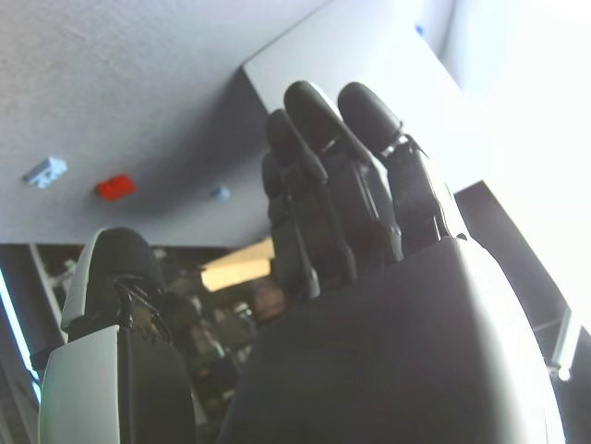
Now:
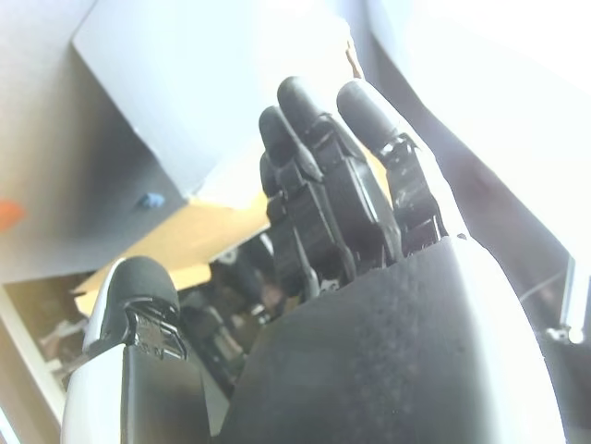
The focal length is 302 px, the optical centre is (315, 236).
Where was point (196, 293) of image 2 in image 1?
[184, 280]
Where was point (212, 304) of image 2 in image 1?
[197, 294]
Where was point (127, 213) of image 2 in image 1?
[199, 201]
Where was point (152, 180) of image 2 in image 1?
[230, 178]
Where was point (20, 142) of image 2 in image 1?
[163, 132]
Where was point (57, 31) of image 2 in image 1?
[236, 57]
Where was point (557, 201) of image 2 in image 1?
[565, 259]
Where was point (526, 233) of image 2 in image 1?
[533, 281]
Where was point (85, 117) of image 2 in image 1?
[217, 121]
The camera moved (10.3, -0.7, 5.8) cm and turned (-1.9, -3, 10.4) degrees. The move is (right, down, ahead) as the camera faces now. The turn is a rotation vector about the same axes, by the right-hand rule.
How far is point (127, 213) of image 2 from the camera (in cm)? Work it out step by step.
Match in image 1: (199, 201)
Lens distortion: small
Without the rotation = (199, 201) rotated by (1.9, 3, -10.4) degrees = (211, 211)
Shift in x = 211 − 127 = 84 px
Pixels from centre = 211 − 315 = -104 px
Depth = (focal length × move right − pixels from centre × move ahead) / shift = (302 × 10.3 − (-104) × 5.8) / 84 = (3110.6 − (-603.2)) / 84 = 3713.8 / 84 = 44.2 cm
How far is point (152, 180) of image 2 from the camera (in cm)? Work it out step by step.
Match in image 1: (230, 178)
Lens distortion: small
Without the rotation = (230, 178) rotated by (1.9, 3, -10.4) degrees = (236, 183)
Shift in x = 236 − 152 = 84 px
Pixels from centre = 236 − 315 = -79 px
Depth = (focal length × move right − pixels from centre × move ahead) / shift = (302 × 10.3 − (-79) × 5.8) / 84 = (3110.6 − (-458.2)) / 84 = 3568.8 / 84 = 42.5 cm
